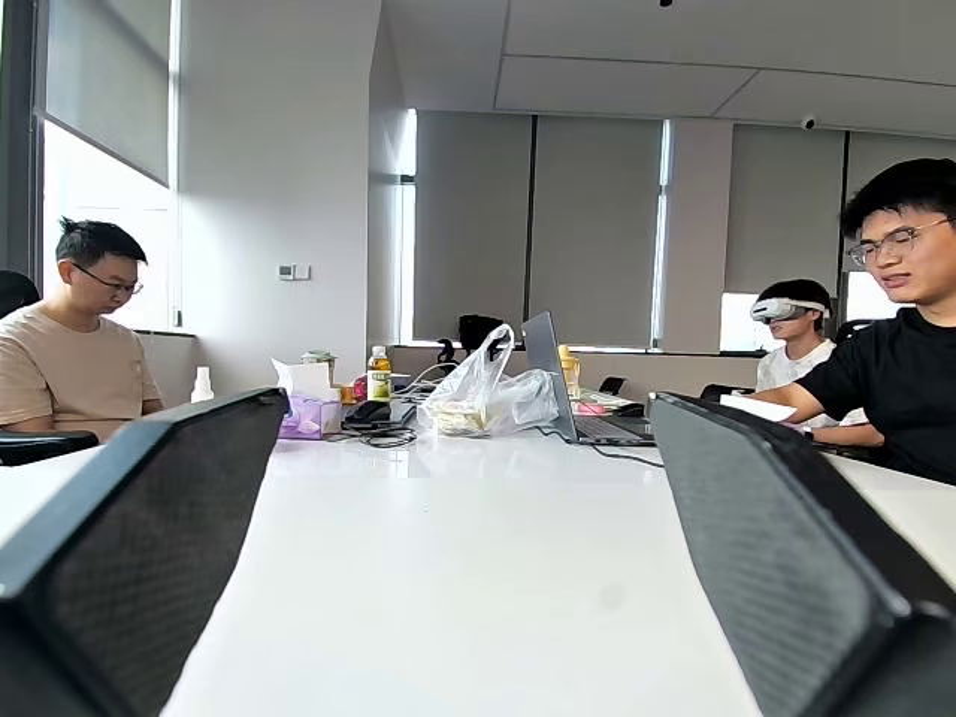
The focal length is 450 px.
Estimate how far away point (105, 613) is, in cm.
5.1
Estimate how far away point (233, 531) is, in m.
0.08
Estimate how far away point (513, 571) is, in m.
0.31
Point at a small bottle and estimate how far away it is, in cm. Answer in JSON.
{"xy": [380, 366], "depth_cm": 109.2}
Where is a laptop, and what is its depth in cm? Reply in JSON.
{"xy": [622, 432], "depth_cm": 86.7}
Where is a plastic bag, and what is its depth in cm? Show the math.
Pixel: (472, 404)
Edge pixels: (458, 368), (519, 429)
Apparent size = √((519 - 458)² + (429 - 368)²) = 86 px
Physical size ≈ 17.2 cm
Distance from the camera = focal length · physical size / apparent size = 450 · 17.2 / 86 = 90.0 cm
